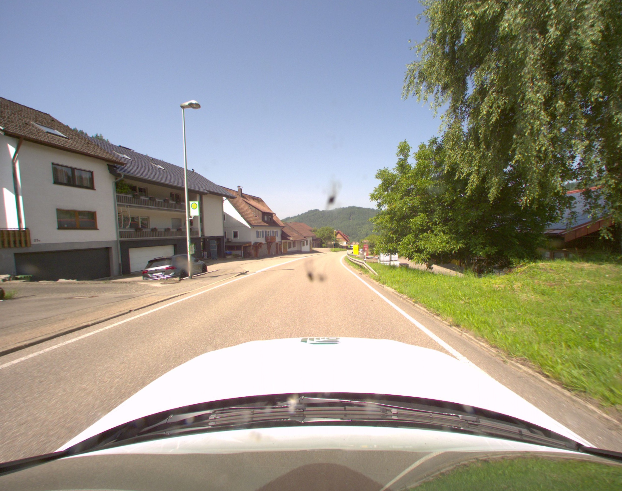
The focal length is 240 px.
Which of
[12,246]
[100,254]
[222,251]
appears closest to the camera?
[12,246]

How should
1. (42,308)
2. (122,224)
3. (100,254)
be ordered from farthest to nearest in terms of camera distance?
1. (122,224)
2. (100,254)
3. (42,308)

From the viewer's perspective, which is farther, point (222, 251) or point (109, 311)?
point (222, 251)

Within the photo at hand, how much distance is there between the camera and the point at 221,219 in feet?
111

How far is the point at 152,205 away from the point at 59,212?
6569mm

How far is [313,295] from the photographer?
7777 millimetres

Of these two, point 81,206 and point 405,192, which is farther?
point 81,206

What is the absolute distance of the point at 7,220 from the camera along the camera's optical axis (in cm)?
1423

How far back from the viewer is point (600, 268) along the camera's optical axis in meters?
6.59

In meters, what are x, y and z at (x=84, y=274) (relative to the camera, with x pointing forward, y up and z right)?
(16.98, -2.00, -15.60)

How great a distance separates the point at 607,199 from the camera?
20.7 ft

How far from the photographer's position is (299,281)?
11.0 meters

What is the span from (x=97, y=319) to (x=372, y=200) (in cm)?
1327

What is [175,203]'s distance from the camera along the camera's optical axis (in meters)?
24.5

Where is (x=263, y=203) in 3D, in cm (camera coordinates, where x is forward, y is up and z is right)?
(5432, 943, -1059)

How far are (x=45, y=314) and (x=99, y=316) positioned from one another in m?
1.39

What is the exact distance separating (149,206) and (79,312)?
61.4 feet

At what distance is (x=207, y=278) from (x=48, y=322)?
7167 millimetres

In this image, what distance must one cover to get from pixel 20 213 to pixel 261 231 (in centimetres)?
3091

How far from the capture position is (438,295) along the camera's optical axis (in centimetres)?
624

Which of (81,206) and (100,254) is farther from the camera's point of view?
(100,254)

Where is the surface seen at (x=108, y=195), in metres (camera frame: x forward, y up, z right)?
(18.24, 3.64, -15.02)

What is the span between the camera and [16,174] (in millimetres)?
13724
